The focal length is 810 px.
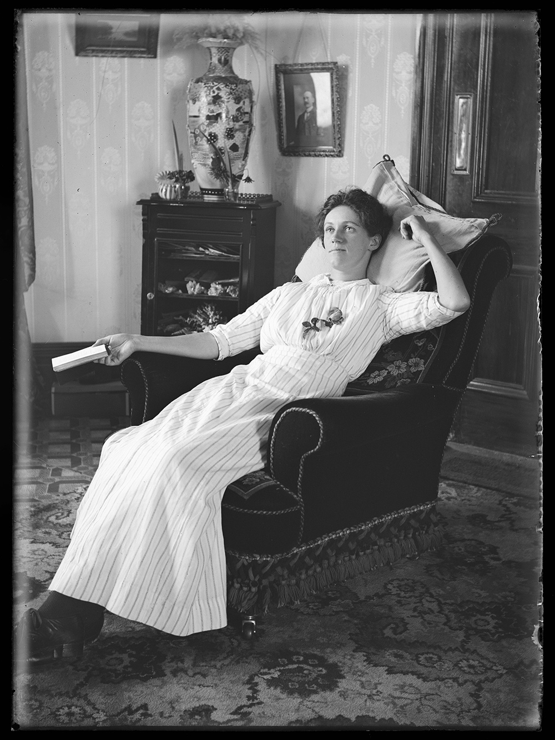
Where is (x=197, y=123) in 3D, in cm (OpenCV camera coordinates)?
(-43, -131, 430)

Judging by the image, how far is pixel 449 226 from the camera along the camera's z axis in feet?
9.08

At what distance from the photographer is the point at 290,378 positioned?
99.7 inches

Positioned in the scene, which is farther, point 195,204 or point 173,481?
point 195,204

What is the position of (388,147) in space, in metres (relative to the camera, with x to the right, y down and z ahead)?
(0.57, -1.14, 4.12)

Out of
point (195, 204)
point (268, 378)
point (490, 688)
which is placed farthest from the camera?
point (195, 204)

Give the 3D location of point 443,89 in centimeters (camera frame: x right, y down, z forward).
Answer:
(78, -132, 380)

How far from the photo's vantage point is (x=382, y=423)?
232 cm

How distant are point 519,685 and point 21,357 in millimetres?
2889

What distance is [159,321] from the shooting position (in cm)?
447

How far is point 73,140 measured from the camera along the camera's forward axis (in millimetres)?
4652

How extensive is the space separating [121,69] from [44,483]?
8.25 feet

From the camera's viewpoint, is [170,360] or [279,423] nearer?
[279,423]

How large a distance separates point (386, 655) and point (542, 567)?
62cm

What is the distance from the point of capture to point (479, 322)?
105 inches

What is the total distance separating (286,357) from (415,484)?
59 cm

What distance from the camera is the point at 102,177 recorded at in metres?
4.74

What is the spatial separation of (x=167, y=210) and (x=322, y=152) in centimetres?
91

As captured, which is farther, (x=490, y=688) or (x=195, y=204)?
(x=195, y=204)

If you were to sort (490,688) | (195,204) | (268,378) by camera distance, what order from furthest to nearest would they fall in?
(195,204) > (268,378) > (490,688)

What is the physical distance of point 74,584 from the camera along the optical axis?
6.82 ft

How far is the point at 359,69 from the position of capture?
13.7 feet

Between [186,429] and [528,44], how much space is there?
2.09 meters
